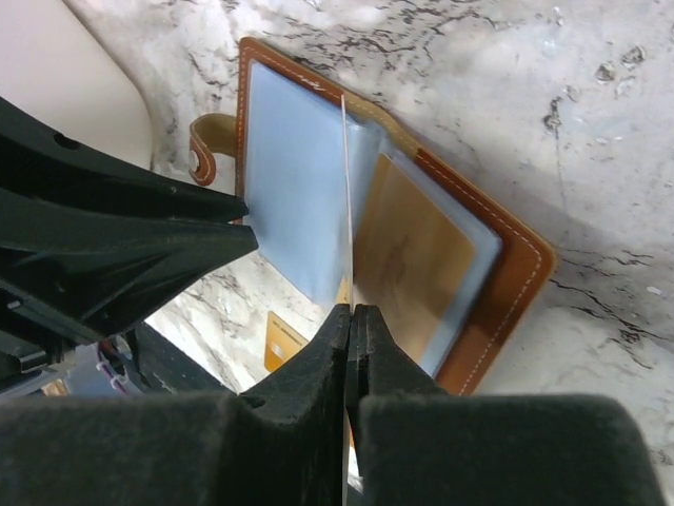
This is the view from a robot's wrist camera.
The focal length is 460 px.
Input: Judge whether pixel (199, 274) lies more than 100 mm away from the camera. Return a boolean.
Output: True
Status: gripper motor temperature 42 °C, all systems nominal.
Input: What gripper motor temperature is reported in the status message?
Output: 42 °C
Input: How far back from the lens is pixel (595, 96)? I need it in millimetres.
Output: 117
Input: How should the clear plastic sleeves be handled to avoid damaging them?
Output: Gently, without pulling or creasing them.
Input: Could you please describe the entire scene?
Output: An open brown holder with pale stitching and a strap lies on a white and grey marbled surface, with an orange-yellow card visible inside its clear sleeves. Black gripper parts extend into view from the left and the bottom, and more orange-yellow material is visible near them. A smooth white object is partly visible in the upper left corner.
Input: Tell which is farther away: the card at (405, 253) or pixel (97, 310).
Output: pixel (97, 310)
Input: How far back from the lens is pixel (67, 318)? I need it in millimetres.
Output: 188
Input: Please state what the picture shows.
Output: The picture shows black gripper fingers above an open brown holder with clear plastic sleeves, resting on a marbled surface.
